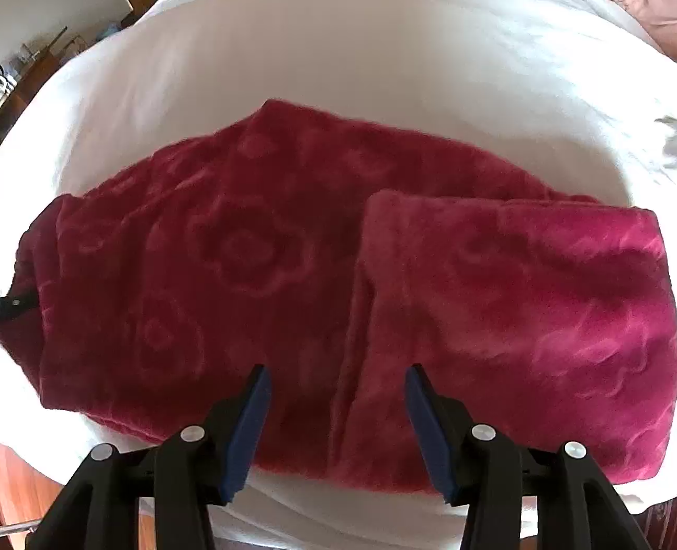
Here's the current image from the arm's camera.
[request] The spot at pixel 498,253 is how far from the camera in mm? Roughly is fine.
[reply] About 162 mm.
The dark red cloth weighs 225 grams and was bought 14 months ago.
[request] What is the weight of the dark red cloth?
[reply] 225 grams
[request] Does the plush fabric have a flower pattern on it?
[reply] Yes, it does.
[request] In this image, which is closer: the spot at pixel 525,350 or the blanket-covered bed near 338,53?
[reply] The closer one is the spot at pixel 525,350.
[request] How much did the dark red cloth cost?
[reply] The photo can't tell me that.
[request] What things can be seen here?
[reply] A partly folded soft cloth, a white-sheeted surface, black gripper fingers, some wooden floor and a cluttered brown surface in the corner.
